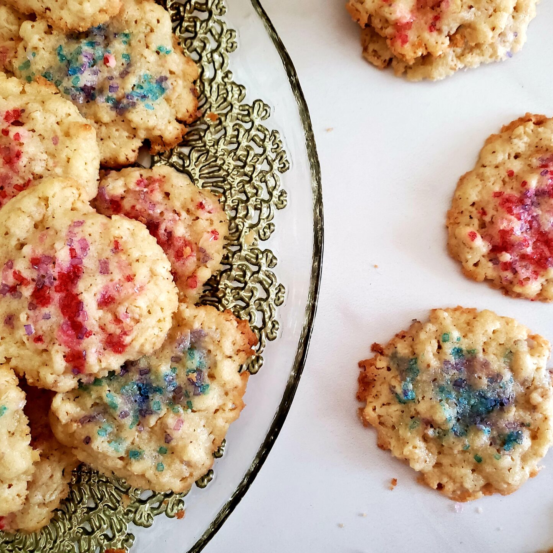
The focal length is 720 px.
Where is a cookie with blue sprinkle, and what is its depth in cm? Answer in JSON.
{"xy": [463, 401], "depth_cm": 23.4}
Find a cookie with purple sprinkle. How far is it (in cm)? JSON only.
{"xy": [162, 404], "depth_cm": 20.2}
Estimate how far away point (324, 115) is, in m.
0.25
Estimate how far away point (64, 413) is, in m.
0.20
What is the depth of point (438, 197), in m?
0.25
